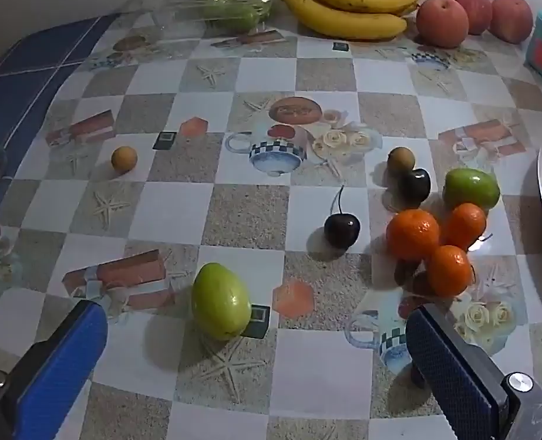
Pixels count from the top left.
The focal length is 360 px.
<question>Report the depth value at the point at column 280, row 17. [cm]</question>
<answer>Maybe 46.7 centimeters.</answer>
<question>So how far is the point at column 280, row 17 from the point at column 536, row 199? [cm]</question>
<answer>Close to 41.4 centimeters.</answer>
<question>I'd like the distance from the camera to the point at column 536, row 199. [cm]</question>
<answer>About 28.4 centimeters.</answer>
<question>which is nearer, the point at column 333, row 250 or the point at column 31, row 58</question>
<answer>Pretty sure it's the point at column 333, row 250.</answer>
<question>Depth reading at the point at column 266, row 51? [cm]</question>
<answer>Maybe 41.1 centimeters.</answer>
